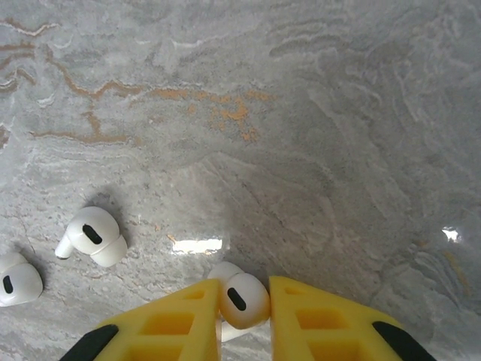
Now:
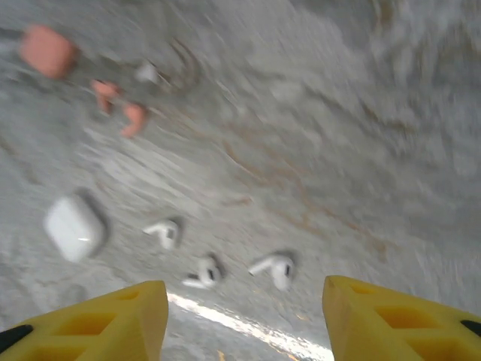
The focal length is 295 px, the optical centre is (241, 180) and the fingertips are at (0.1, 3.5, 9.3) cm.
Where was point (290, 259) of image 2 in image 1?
[99, 209]
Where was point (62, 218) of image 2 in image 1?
out of view
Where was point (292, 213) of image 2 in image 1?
[73, 122]
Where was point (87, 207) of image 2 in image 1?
out of view
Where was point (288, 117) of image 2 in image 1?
out of view
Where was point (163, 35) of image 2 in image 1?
out of view
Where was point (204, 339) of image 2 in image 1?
out of view
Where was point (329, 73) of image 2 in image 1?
out of view
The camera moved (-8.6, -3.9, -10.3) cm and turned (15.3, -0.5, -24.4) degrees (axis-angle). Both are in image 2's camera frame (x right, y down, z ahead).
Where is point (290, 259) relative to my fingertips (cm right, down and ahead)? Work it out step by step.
Match in image 1: (99, 209)
Lens distortion: small
Corrected for the turn = (99, 209) rotated by (-15.3, 0.5, 24.4) degrees = (81, 225)
Shift in x = 81 - 290 = -209 px
Pixels from centre = 81 - 241 = -160 px
Depth = (focal length · move right - pixels from centre · move ahead) / shift = (295 · (-8.6) - (-160) · (-10.3)) / (-209) = (-2537 - 1648) / (-209) = -4185 / (-209) = 20.0 cm
Right of the camera = (x - centre x) · depth / focal length = (290 - 241) · 20.0 / 295 = 3.3 cm
Down from the camera = (y - centre y) · depth / focal length = (259 - 180) · 20.0 / 295 = 5.4 cm
Offset = (right, down, depth) - fingertips = (3.3, 5.4, 20.0) - (0.1, 3.5, 9.3) = (3.2, 1.9, 10.7) cm
Between the fingers? no
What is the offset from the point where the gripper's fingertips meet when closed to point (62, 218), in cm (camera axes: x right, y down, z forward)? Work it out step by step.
Match in image 1: out of view, so can't triangulate
Depth ≈ 25.8 cm
Right of the camera = (x - centre x) · depth / focal length = (62 - 241) · 25.8 / 295 = -15.7 cm
Down from the camera = (y - centre y) · depth / focal length = (218 - 180) · 25.8 / 295 = 3.3 cm
Offset = (right, down, depth) - fingertips = (-15.7, 3.3, 25.8) - (0.1, 3.5, 9.3) = (-15.8, -0.2, 16.5) cm
Between the fingers? no
